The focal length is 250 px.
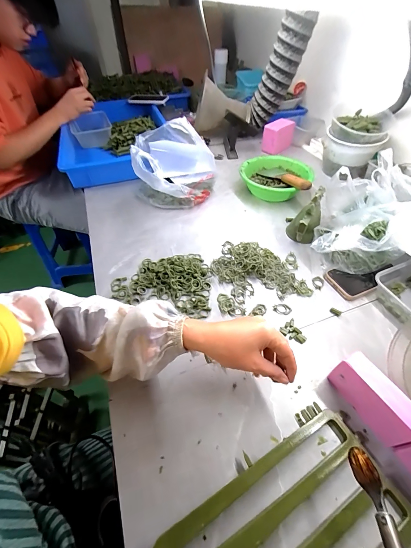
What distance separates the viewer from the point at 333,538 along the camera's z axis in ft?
0.877

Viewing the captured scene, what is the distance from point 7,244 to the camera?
5.741ft

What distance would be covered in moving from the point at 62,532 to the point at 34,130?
1129 mm

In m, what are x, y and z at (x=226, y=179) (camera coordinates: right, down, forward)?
(0.067, -0.299, 0.794)

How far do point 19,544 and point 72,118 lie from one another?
46.23 inches

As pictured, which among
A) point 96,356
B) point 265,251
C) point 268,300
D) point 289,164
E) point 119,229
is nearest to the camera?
point 96,356

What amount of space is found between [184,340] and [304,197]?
1.847ft

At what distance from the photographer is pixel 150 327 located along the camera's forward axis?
300 millimetres

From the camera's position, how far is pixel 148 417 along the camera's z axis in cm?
36.5

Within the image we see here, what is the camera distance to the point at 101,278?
538 millimetres

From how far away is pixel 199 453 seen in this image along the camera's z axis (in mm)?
331

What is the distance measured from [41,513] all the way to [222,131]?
3.664ft

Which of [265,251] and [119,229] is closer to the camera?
[265,251]

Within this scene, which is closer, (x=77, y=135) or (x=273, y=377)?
(x=273, y=377)

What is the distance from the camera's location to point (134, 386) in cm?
39.4

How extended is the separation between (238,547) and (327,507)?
117 mm

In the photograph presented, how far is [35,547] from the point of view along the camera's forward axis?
0.260 metres

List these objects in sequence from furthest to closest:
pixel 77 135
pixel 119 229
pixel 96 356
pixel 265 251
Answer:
pixel 77 135, pixel 119 229, pixel 265 251, pixel 96 356

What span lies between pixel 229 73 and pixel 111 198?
50.71 inches

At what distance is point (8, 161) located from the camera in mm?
894

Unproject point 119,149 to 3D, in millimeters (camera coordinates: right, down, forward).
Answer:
(-320, -461, 929)

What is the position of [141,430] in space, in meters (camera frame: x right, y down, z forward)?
(-0.090, 0.221, 0.353)
